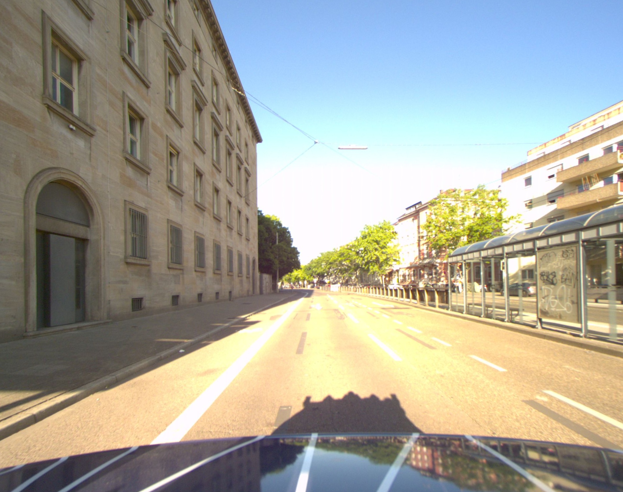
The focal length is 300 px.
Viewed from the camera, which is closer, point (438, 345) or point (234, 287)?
point (438, 345)

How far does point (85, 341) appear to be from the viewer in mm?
7996

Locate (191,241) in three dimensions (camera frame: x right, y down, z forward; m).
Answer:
(-7.12, -0.22, 18.09)

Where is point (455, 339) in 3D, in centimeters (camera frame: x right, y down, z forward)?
(397, 260, 793)

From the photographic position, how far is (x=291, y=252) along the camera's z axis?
192 ft

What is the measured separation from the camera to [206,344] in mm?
8525

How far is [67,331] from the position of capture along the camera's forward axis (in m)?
8.70

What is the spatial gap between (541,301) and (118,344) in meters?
11.5

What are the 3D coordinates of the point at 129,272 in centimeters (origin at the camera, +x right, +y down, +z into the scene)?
(-720, 111, 1190)

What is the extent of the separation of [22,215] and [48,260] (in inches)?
59.5

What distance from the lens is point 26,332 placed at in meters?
7.45

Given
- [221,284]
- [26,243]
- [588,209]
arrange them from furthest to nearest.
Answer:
[588,209] > [221,284] > [26,243]

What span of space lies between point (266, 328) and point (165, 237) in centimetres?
760

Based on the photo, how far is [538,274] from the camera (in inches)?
316

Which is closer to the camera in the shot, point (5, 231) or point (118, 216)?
point (5, 231)

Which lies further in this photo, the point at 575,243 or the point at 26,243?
the point at 26,243

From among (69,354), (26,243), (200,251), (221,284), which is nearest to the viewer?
(69,354)

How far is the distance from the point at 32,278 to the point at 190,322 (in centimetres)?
531

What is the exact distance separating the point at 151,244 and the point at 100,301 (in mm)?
3997

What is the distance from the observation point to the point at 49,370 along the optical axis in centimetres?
544

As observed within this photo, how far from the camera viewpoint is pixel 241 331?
414 inches

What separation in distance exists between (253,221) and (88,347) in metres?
28.6

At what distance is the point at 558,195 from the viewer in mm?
32948
